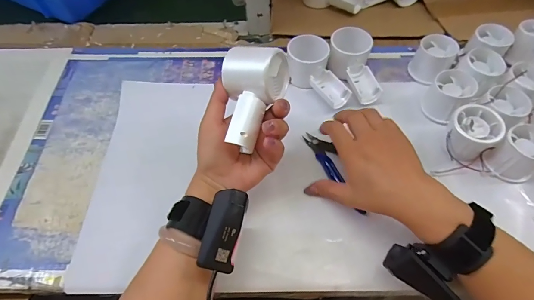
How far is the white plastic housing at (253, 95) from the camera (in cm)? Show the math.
Endpoints: (251, 46), (251, 154)
True span ≈ 10.9 cm
Apparent span = 154 − 46 = 108 px
Focal length ≈ 310 px
Depth = focal length × true span / apparent span = 310 × 10.9 / 108 = 31.3 cm
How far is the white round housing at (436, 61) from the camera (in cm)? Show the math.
Endpoints: (446, 35), (420, 82)
True span ≈ 8.0 cm
Apparent span = √((446 − 420)² + (82 − 35)²) = 54 px
Depth = focal length × true span / apparent span = 310 × 8.0 / 54 = 45.9 cm
